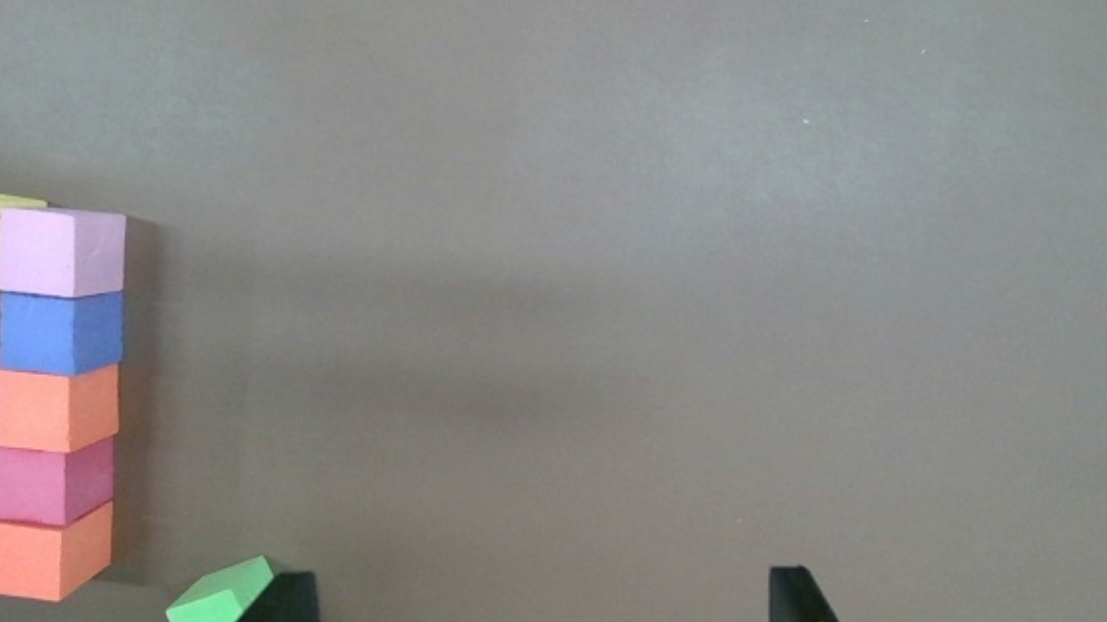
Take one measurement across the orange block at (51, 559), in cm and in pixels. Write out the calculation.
Real span ≈ 5.9 cm
Opposite edges: (46, 526), (58, 599)
Span in pixels = √((58 - 46)² + (599 - 526)²) = 74 px
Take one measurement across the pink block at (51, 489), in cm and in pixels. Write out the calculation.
Real span ≈ 5.7 cm
Opposite edges: (49, 452), (54, 523)
Span in pixels = √((54 - 49)² + (523 - 452)²) = 71 px
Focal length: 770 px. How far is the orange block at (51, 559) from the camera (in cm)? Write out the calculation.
Depth = focal length × real span / span in pixels = 770 × 5.9 / 74 = 61.4 cm
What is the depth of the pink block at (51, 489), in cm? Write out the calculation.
Depth = focal length × real span / span in pixels = 770 × 5.7 / 71 = 61.8 cm
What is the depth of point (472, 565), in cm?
64.9
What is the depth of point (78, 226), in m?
0.57
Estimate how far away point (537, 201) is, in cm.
60.7
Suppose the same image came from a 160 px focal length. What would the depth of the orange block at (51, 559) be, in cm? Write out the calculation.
Depth = focal length × real span / span in pixels = 160 × 5.9 / 74 = 12.8 cm
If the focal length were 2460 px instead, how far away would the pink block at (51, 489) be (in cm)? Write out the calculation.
Depth = focal length × real span / span in pixels = 2460 × 5.7 / 71 = 197.5 cm
